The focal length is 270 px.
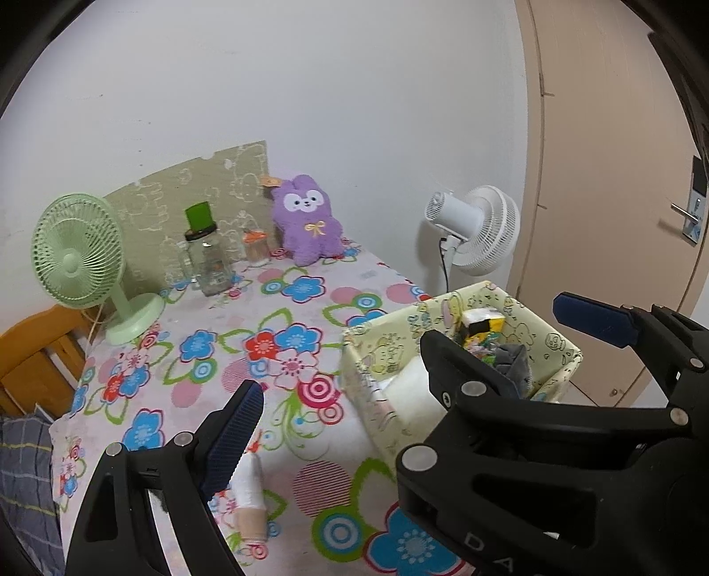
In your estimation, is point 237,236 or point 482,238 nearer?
point 237,236

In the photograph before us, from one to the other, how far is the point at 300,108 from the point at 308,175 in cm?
18.0

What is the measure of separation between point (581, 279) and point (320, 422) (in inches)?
44.91

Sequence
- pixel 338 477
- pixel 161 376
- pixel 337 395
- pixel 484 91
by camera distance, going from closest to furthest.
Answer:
1. pixel 338 477
2. pixel 337 395
3. pixel 161 376
4. pixel 484 91

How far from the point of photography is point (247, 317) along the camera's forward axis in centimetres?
44.6

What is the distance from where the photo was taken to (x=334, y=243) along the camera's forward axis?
1.933ft

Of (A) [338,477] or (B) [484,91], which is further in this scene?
(B) [484,91]

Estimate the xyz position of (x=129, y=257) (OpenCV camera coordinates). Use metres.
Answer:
(-0.558, -0.127, 0.485)

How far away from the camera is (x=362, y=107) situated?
22.67 inches

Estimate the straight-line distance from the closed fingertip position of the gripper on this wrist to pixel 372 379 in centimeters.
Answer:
7.6

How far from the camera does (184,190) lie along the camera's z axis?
0.492m

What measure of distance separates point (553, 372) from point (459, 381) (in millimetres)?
234

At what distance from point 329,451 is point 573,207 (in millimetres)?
1158

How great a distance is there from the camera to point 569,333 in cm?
98.3

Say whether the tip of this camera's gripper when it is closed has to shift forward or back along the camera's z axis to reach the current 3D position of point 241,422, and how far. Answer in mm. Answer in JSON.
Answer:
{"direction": "back", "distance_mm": 41}

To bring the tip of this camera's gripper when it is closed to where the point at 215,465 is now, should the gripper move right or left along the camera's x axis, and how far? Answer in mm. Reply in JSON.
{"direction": "left", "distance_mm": 45}

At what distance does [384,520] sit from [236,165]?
2.270ft

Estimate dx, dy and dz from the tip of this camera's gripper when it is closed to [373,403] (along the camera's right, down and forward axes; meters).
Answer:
(0.013, 0.036, 0.066)

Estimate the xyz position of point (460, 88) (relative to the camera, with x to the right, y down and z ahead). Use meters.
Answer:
(0.348, -0.746, 0.643)

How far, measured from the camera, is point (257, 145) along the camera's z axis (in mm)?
522

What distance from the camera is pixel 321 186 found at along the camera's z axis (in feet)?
2.145

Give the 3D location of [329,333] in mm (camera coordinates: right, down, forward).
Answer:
(-40, 36, 399)

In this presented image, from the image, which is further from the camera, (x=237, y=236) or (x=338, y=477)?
(x=237, y=236)

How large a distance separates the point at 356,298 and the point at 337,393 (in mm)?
196

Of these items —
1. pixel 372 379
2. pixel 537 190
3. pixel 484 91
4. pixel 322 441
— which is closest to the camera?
pixel 372 379

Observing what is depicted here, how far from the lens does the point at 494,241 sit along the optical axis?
65.1 centimetres

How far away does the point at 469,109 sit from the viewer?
2.300ft
